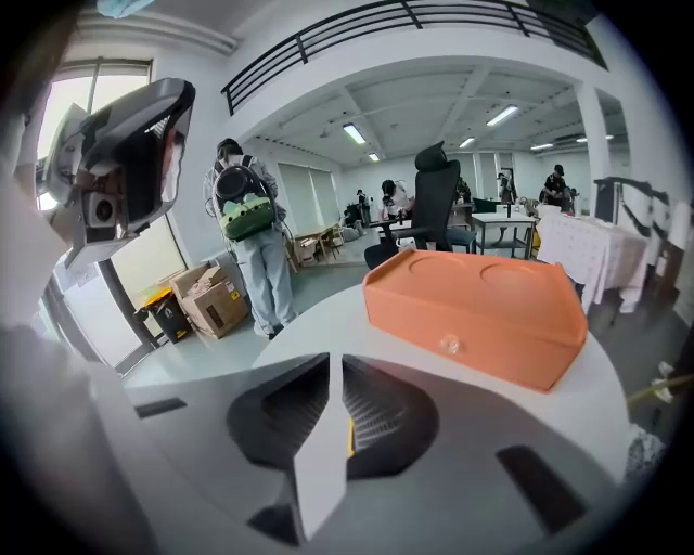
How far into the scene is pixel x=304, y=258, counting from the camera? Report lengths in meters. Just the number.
3.72
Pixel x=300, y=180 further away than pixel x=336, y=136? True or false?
true
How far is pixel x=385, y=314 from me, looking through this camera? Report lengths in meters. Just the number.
0.21
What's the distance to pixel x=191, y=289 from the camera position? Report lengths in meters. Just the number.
1.41
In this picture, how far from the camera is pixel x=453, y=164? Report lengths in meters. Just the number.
0.71
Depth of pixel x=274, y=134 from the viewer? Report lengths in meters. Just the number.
2.44
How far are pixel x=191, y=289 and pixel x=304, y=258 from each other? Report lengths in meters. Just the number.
2.50
